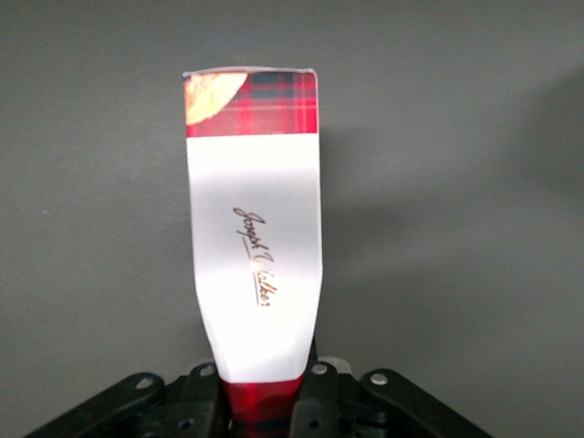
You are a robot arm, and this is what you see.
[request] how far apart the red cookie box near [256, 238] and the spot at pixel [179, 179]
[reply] 0.130 meters
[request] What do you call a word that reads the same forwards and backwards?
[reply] A palindrome
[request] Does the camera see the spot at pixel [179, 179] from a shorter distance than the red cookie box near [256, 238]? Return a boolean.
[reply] false
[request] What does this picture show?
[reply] A white box with red tartan ends and a gold script signature is held between black gripper jaws against a plain grey background.
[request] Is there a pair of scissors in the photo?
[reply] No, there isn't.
